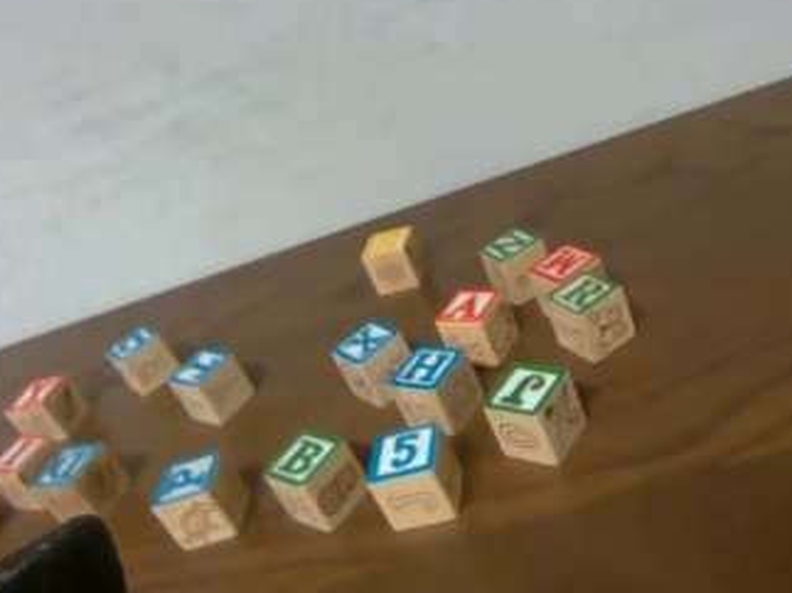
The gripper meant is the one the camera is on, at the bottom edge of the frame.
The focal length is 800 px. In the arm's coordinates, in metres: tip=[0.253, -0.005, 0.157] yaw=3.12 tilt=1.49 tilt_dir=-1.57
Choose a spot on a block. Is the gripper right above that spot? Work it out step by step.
Block: pixel (313, 476)
Going straight down, the gripper lands: below the picture
Error right in the picture ≈ -0.132 m
Error up in the picture ≈ 0.193 m
Picture right, in the arm's axes = (cos(yaw), sin(yaw)) = (cos(3.12), sin(3.12)) = (-1.000, 0.022)
Picture up, in the arm's axes = (-sin(yaw), cos(yaw)) = (-0.022, -1.000)
Move = error right · picture right + error up · picture up = -0.132 · (-1.000, 0.022) + 0.193 · (-0.022, -1.000) = (0.128, -0.196) m
Target = tip + move = (0.253, -0.005) + (0.128, -0.196) = (0.381, -0.201) m
Distance to move = √(0.128² + (-0.196)²) = 0.234 m
Lined up (within 0.02 m)? 0.234 ≥ 0.02, so no
